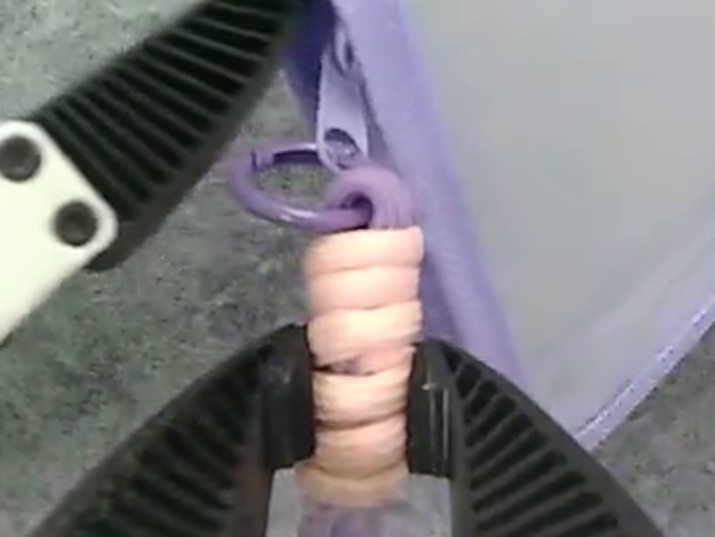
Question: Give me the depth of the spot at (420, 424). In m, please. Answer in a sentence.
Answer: The distance from the camera to the spot at (420, 424) is 0.122 metres.

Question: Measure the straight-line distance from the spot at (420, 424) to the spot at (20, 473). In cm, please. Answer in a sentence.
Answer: The vector from the spot at (420, 424) to the spot at (20, 473) has a length of 20.1 centimetres.

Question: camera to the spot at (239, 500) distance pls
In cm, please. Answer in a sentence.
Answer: The range from the camera to the spot at (239, 500) is 10.0 centimetres.

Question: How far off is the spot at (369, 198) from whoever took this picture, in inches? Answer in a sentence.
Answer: The range from the camera to the spot at (369, 198) is 5.4 inches.

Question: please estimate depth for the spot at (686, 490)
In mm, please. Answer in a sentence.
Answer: Looking through the camera, the spot at (686, 490) is about 283 millimetres away.

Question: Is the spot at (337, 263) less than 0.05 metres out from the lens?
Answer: No

